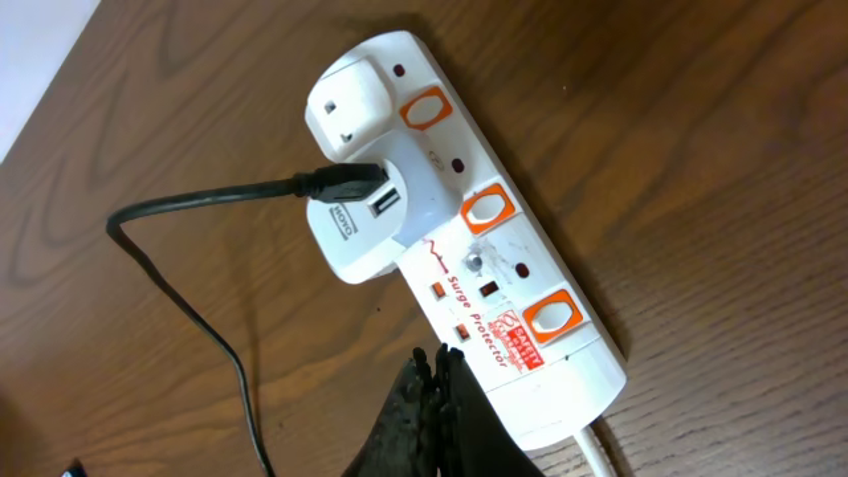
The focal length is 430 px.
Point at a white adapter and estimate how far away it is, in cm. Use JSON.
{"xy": [366, 98], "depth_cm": 20.4}
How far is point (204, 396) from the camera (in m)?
0.33
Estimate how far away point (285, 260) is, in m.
0.28
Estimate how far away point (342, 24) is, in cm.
24.3
